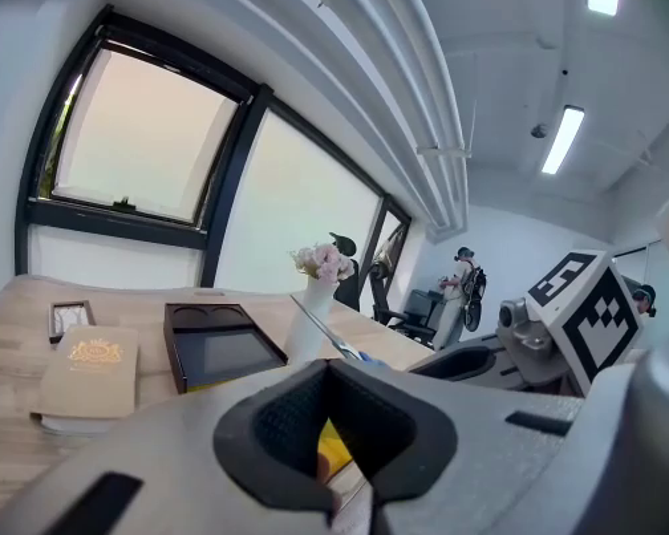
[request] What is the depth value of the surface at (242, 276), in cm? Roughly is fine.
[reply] Roughly 119 centimetres from the viewpoint.
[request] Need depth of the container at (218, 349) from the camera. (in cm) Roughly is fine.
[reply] Estimated at 34 centimetres.
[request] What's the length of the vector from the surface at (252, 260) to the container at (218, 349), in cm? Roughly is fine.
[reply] Around 95 centimetres, point to point.
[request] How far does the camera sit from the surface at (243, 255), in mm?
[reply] 1160 millimetres.
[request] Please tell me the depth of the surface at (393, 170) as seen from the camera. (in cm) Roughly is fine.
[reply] Around 161 centimetres.
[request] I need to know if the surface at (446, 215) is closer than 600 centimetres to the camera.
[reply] yes
